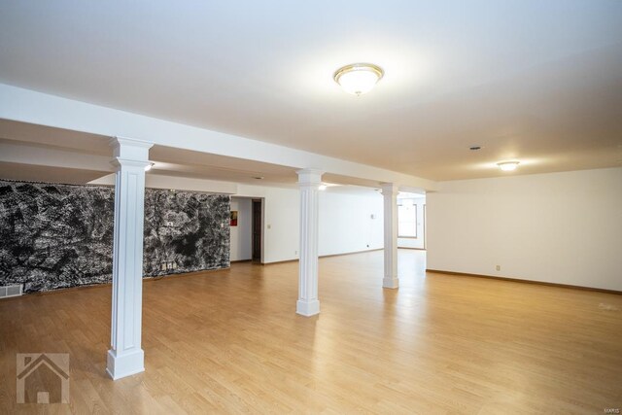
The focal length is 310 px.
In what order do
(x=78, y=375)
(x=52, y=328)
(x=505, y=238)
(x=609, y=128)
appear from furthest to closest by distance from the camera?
1. (x=505, y=238)
2. (x=52, y=328)
3. (x=609, y=128)
4. (x=78, y=375)

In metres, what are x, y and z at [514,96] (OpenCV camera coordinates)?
(1.64, -0.89, 2.52)

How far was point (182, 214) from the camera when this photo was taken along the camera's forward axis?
7.93 metres

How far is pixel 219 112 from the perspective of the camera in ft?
9.60

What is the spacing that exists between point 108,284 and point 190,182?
283cm

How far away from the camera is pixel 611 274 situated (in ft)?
20.3

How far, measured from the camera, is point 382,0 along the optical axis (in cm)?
141

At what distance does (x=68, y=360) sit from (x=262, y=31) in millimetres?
3642

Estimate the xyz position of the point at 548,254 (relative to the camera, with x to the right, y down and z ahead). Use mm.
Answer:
(5246, 1030, 6902)

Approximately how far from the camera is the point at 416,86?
2314 millimetres

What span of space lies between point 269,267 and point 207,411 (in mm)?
6702

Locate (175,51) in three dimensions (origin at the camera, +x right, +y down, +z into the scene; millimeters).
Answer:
(-810, -929, 1868)

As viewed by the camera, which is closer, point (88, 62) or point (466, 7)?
point (466, 7)

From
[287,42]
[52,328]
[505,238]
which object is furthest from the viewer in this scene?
[505,238]

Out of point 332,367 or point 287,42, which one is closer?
point 287,42

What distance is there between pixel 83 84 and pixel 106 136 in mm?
595

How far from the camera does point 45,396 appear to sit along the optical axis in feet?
8.29

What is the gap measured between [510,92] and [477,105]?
29 cm

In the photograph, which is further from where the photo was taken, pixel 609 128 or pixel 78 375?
pixel 609 128

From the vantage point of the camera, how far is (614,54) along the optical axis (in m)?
1.85

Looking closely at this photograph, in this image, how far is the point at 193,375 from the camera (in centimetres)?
288

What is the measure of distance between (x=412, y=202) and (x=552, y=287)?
26.5 ft

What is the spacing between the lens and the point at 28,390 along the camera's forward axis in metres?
2.61
